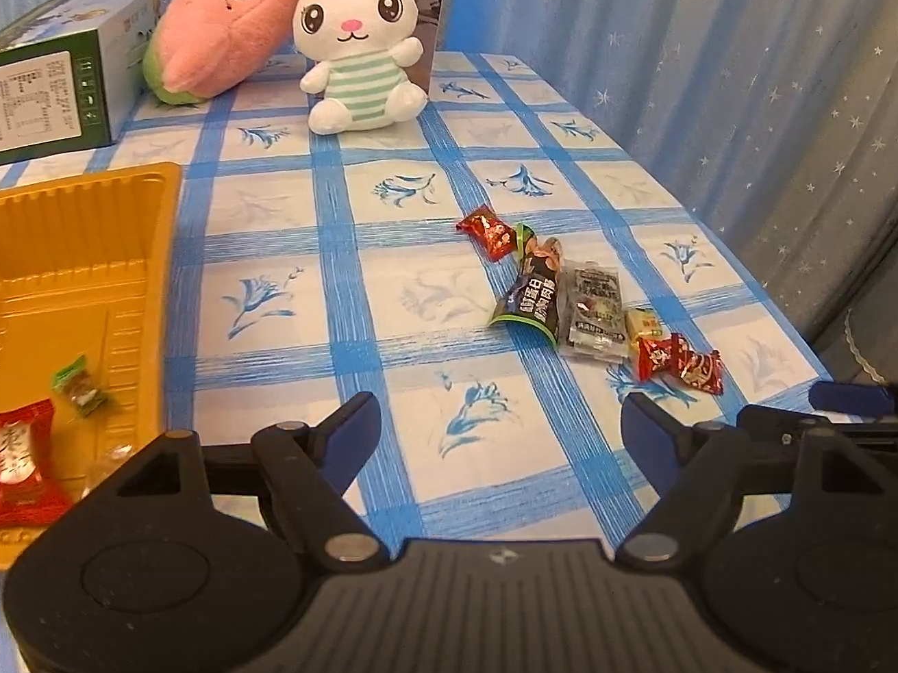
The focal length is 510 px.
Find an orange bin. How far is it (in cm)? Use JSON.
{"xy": [68, 262], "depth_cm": 27.7}
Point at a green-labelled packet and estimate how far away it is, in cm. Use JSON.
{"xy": [72, 383], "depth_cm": 21.1}
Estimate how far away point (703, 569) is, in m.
0.053
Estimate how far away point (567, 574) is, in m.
0.055
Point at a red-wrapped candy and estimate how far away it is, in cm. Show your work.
Position in the image: (483, 225)
Opposite edges: (468, 214), (510, 252)
Span in the image = sqrt((510 - 468)**2 + (252 - 214)**2) = 57 px
Actual span ~ 4.5 cm
Depth = focal length * actual span / span in the image = 510 * 4.5 / 57 = 40.3 cm
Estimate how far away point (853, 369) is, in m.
1.036
